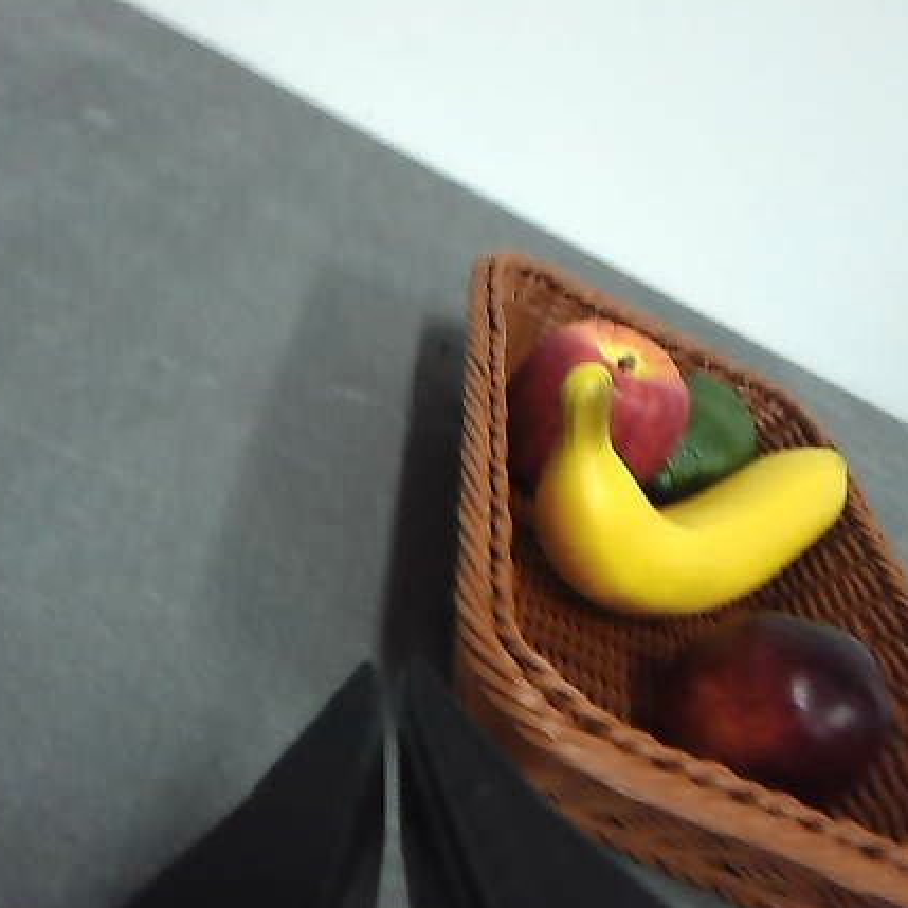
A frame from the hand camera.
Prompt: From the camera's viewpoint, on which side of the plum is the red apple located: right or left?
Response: Left

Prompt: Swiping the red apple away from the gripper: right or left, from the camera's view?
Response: Right

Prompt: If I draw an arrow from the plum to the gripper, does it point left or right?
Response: Left

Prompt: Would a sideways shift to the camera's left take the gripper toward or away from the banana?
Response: Away from

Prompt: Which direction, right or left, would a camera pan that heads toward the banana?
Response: Right

